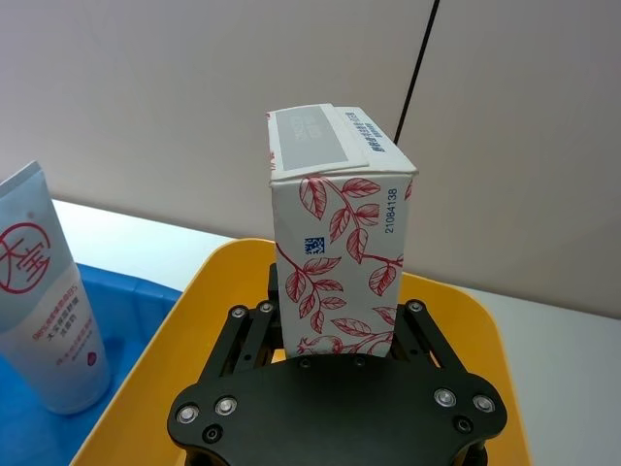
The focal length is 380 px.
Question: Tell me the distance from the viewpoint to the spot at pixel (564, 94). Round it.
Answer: 0.30 m

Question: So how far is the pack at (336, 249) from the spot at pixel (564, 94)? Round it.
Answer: 0.29 m

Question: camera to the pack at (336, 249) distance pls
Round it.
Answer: 0.10 m

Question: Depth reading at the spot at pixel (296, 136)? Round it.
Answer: 0.12 m

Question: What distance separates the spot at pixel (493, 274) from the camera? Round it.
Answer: 0.42 m

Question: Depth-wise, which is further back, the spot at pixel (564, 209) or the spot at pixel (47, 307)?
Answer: The spot at pixel (564, 209)

